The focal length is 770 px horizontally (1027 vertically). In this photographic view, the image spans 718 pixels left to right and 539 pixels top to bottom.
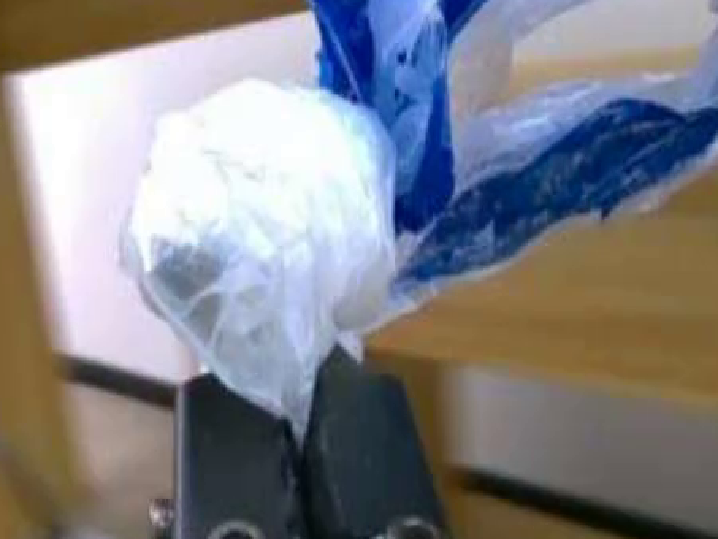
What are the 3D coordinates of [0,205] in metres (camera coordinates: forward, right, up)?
(1.103, -0.547, 0.077)

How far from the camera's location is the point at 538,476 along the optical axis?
3.391ft

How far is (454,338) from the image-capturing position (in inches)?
19.39

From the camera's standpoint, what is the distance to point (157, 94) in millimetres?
1220

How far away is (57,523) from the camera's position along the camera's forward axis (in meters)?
1.175

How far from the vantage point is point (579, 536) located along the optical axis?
904 mm

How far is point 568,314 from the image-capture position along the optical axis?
0.445m

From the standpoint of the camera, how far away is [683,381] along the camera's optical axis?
0.416 metres

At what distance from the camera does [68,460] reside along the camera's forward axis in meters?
1.222

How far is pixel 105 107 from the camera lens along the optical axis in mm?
1299
